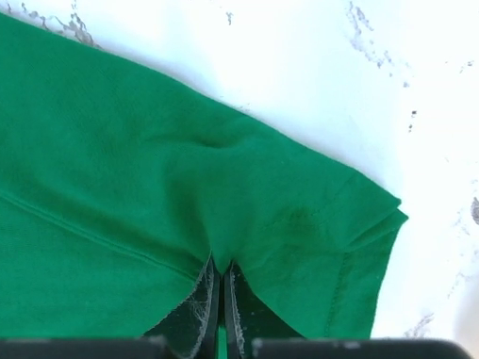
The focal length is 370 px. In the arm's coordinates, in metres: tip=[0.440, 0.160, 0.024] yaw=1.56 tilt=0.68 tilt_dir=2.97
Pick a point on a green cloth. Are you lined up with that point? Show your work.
Green cloth: pixel (90, 180)
Spot straight below the gripper: (220, 267)
Gap right in the picture ≈ -0.049 m
Gap up in the picture ≈ 0.037 m
Picture right, in the arm's axes = (cos(yaw), sin(yaw)) = (cos(1.56), sin(1.56)) = (0.011, 1.000)
Picture up, in the arm's axes = (-sin(yaw), cos(yaw)) = (-1.000, 0.011)
Move = gap right × picture right + gap up × picture up = -0.049 × (0.011, 1.000) + 0.037 × (-1.000, 0.011) = (-0.038, -0.049) m
New position = tip + move = (0.440, 0.160) + (-0.038, -0.049) = (0.402, 0.111) m
Distance to move = √((-0.038)² + (-0.049)²) = 0.062 m
Lined up (within 0.02 m)? 0.062 ≥ 0.02, so no
